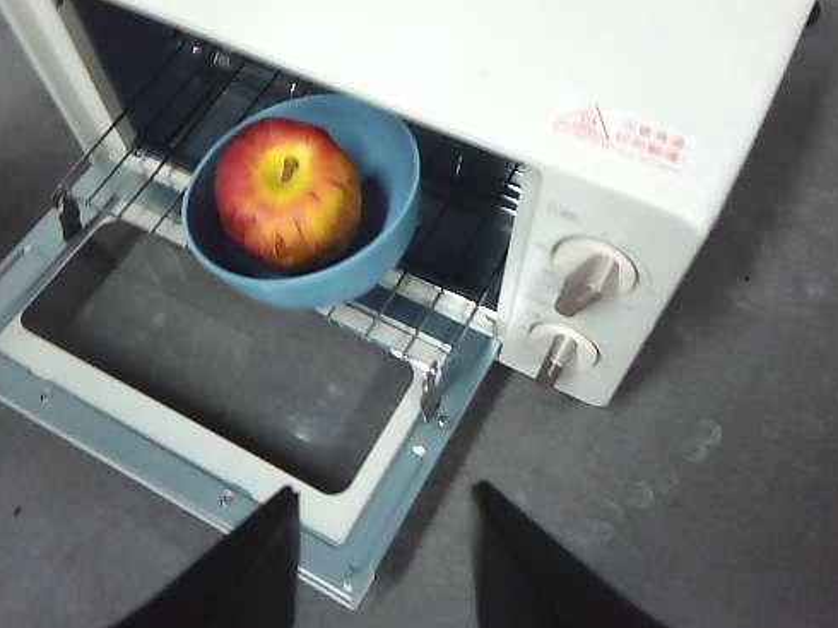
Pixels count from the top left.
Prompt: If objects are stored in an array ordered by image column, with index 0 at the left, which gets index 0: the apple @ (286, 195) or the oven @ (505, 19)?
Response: the apple

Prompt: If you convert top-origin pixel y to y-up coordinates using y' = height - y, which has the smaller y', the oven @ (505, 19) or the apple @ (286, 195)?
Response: the apple

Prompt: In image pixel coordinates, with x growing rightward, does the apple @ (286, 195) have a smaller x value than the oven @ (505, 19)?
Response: yes

